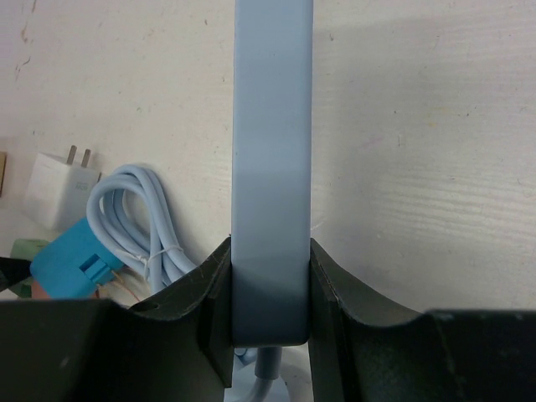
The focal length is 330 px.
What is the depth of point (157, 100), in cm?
26.4
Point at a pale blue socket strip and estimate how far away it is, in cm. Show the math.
Pixel: (270, 234)
Opposite edges: (233, 172), (310, 173)
Span in pixels = √((310 − 233)² + (173 − 172)²) = 77 px
True span ≈ 2.5 cm
Distance from the camera = focal length × true span / span in pixels = 330 × 2.5 / 77 = 10.7 cm
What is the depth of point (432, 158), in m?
0.168
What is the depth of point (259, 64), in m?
0.105
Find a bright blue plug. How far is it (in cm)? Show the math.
Pixel: (75, 263)
Opposite edges: (45, 290), (101, 244)
Span in pixels = √((101 − 45)² + (290 − 244)²) = 72 px
True span ≈ 5.4 cm
Distance from the camera = focal length × true span / span in pixels = 330 × 5.4 / 72 = 24.8 cm
